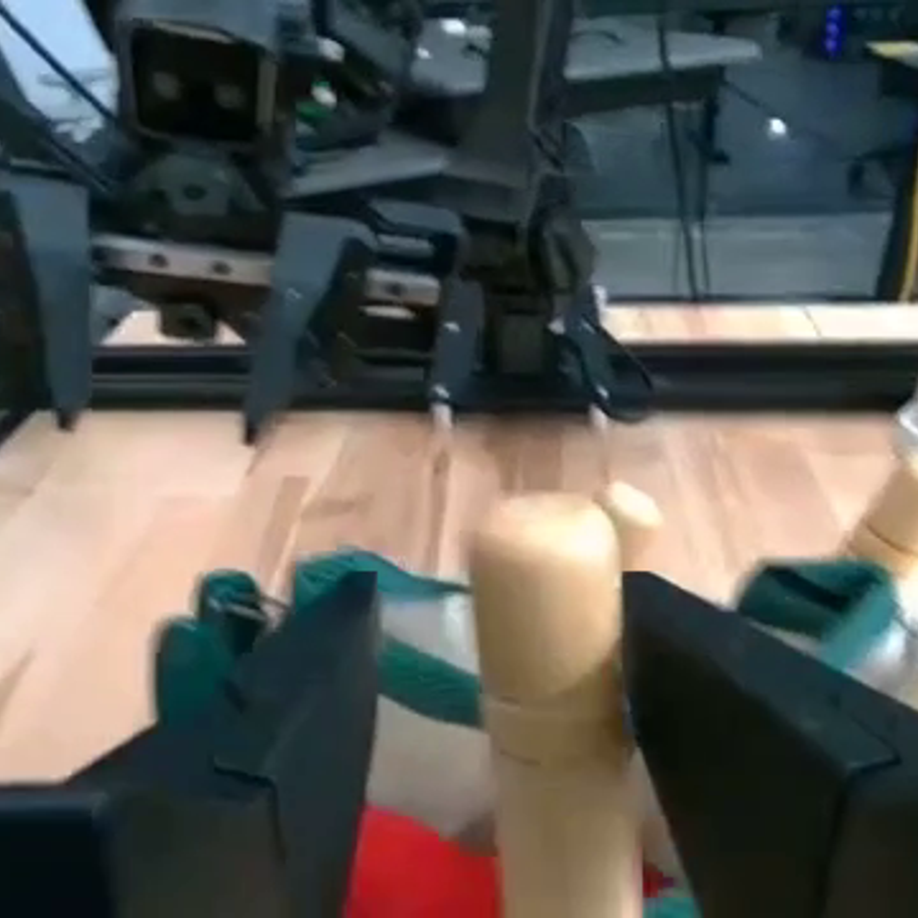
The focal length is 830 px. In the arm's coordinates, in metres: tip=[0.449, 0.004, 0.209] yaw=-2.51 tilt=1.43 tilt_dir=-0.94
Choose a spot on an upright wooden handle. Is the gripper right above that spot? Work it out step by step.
Upright wooden handle: pixel (546, 636)
Spot straight below the gripper: below the picture
Error right in the picture: about 0.002 m
Error up in the picture: about -0.015 m (measured parallel to the ground, though from here the point appears above the landing spot)
Picture right, in the arm's axes = (cos(yaw), sin(yaw)) = (cos(-2.51), sin(-2.51)) = (-0.807, -0.590)
Picture up, in the arm's axes = (-sin(yaw), cos(yaw)) = (0.590, -0.807)
Move = error right * picture right + error up * picture up = 0.002 * (-0.807, -0.590) + (-0.015) * (0.590, -0.807) = (-0.010, 0.011) m
Goal = tip + move = (0.449, 0.004) + (-0.010, 0.011) = (0.439, 0.015) m
Distance to move = sqrt((-0.010)^2 + 0.011^2) = 0.015 m
Lined up (within 0.02 m)? 0.015 < 0.02, so yes
